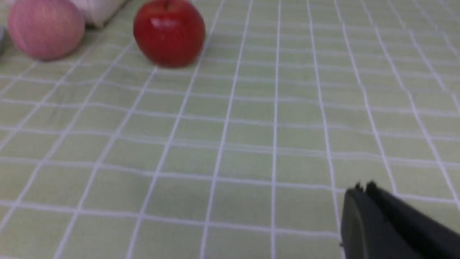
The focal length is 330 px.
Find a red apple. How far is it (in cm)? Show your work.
Position in the image: (169, 32)
Edge pixels: (133, 33), (205, 33)
Apparent span = 205 − 133 = 72 px
True span ≈ 7.9 cm
Distance from the camera = focal length × true span ÷ apparent span = 330 × 7.9 ÷ 72 = 36.2 cm
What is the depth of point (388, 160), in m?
0.282
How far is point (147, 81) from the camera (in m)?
0.366
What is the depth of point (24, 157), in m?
0.278
